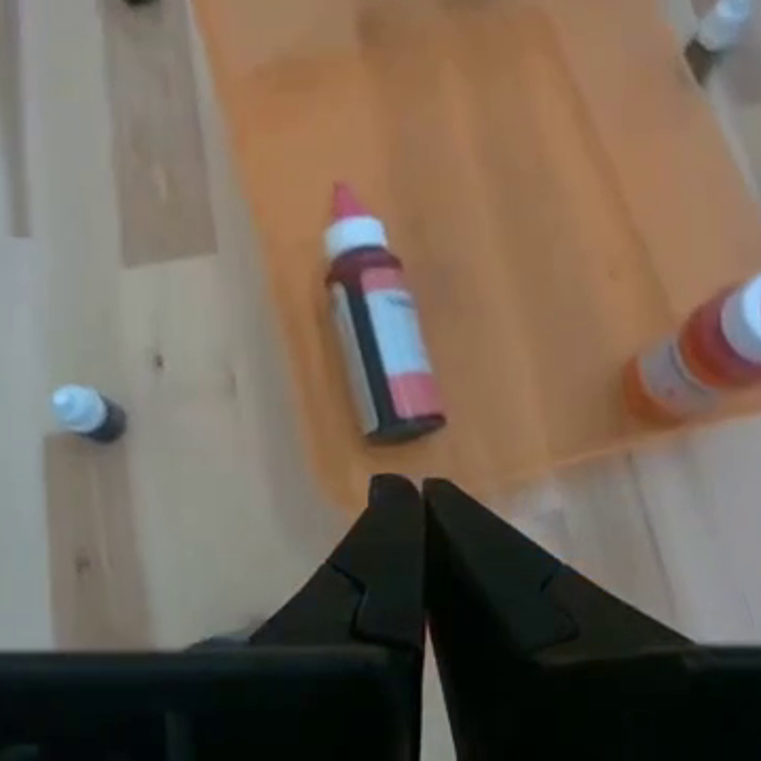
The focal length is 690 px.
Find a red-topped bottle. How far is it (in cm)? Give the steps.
Pixel: (396, 392)
Edge pixels: (334, 321), (414, 301)
Apparent size = √((414 - 334)² + (321 - 301)²) = 82 px
Actual size ≈ 3.5 cm
Distance = focal length × actual size / apparent size = 690 × 3.5 / 82 = 29.5 cm
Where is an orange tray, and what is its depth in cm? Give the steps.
Pixel: (508, 115)
Edge pixels: (264, 264), (725, 148)
Apparent size = √((725 - 264)² + (264 - 148)²) = 475 px
Actual size ≈ 23.5 cm
Distance = focal length × actual size / apparent size = 690 × 23.5 / 475 = 34.1 cm
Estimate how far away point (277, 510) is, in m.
0.30
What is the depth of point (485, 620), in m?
0.07
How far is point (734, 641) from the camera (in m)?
0.28
